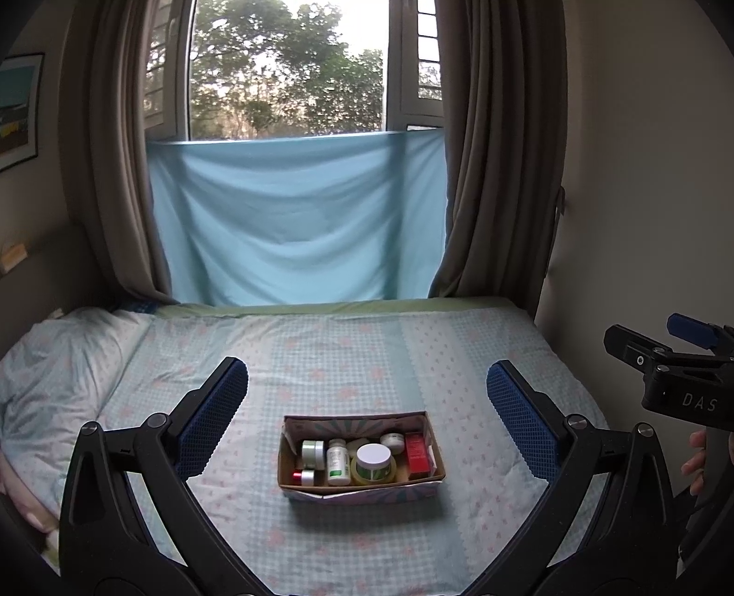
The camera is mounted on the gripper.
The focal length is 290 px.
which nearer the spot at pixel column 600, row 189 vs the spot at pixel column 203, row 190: the spot at pixel column 600, row 189
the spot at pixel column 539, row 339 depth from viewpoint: 0.941 meters
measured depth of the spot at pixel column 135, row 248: 0.866 meters
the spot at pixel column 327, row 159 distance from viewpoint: 1.007 meters
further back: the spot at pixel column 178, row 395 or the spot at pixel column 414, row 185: the spot at pixel column 414, row 185
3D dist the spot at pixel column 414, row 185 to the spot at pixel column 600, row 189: 0.746 meters
